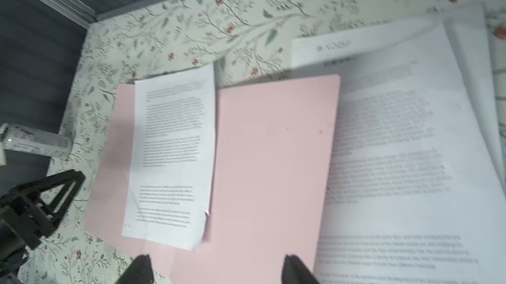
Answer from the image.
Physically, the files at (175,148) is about 0.31 metres in length.
